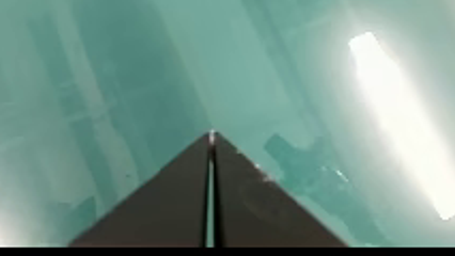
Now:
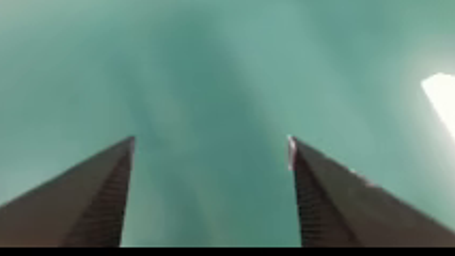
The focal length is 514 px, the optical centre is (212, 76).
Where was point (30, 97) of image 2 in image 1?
out of view
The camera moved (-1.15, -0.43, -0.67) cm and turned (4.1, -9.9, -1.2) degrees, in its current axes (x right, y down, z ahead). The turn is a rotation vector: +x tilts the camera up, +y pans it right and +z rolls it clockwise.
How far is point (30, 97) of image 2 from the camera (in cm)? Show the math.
Match in image 1: out of view, so can't triangulate
Depth by eye ≈ 51.0 cm
